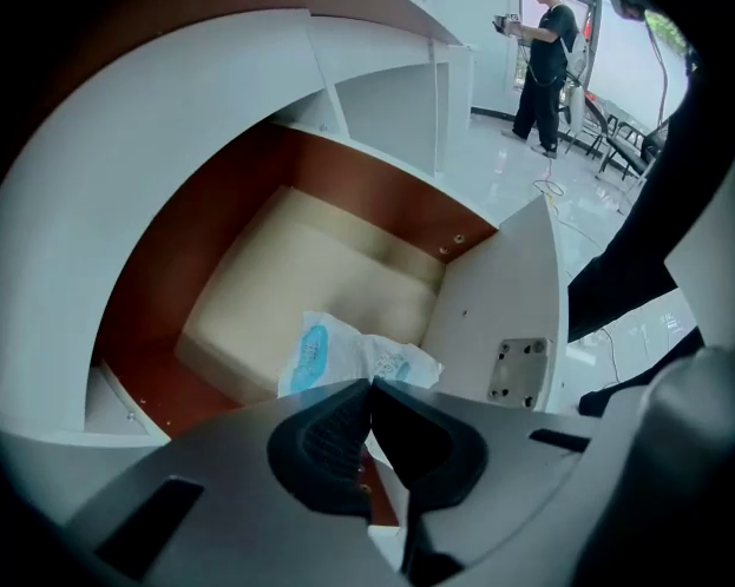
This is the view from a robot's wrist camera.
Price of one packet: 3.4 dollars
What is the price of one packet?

3.4 dollars

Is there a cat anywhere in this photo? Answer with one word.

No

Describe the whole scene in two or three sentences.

A dark gripper reaches toward an open drawer with reddish-brown inner sides, where a white and blue plastic packet lies. The drawer belongs to a piece of white furniture. In the background, a person in dark clothes stands on a shiny pale floor near some chairs, holding a device.

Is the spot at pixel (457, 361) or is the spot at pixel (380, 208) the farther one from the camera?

Looking at the spot at pixel (457, 361) and the spot at pixel (380, 208), the one further back is the spot at pixel (380, 208).

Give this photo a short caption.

Gripper over an open drawer

